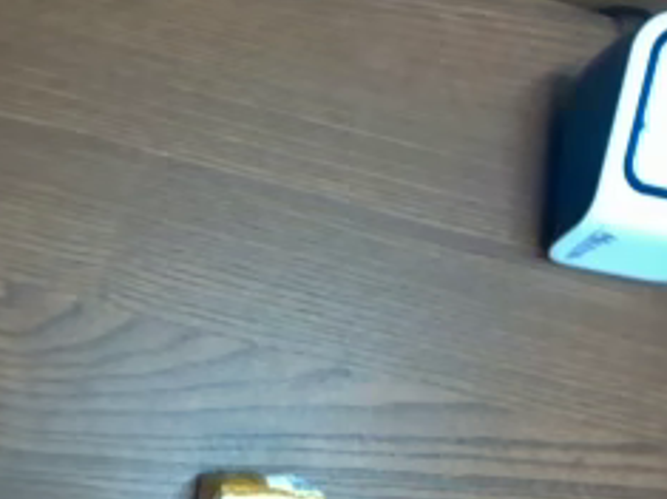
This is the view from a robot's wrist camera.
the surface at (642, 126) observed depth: 509 mm
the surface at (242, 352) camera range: 482 mm
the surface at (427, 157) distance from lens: 548 mm
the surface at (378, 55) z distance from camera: 556 mm
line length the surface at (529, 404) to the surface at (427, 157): 149 mm
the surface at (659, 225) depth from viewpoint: 510 mm
